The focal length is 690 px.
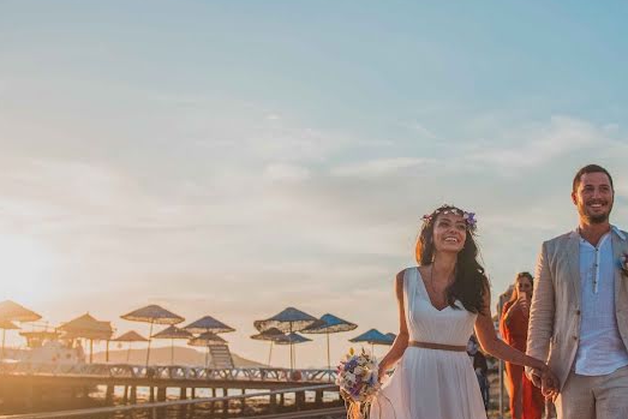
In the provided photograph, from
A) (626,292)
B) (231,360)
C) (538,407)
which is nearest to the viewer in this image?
(626,292)

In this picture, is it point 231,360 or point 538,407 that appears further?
point 231,360

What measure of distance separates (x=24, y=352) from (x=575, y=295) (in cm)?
3999

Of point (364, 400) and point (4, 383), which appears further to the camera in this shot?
point (4, 383)

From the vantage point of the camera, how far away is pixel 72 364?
127 feet

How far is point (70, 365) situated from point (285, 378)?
12.3 m

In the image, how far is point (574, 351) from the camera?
3686 millimetres

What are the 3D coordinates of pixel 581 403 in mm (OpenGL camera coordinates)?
(1474, -1072, -3660)

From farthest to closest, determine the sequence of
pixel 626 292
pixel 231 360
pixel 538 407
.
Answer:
pixel 231 360 > pixel 538 407 > pixel 626 292

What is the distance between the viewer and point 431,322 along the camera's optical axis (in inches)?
149

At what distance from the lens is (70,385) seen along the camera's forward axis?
39.1 meters

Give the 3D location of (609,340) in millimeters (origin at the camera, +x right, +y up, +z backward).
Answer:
(1616, -717, -3637)

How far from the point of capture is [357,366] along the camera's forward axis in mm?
3920

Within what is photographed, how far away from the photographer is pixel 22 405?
3605cm

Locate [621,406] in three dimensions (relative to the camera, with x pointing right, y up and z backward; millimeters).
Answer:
(1613, -1035, -3475)

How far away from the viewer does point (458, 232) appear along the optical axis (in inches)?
158

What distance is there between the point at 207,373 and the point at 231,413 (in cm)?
306

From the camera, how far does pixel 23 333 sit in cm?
4591

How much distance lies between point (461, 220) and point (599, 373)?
1.15 metres

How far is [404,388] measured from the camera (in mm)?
3774

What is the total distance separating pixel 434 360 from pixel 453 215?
879 millimetres

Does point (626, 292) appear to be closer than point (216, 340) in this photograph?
Yes

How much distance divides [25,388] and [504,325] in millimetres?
36741
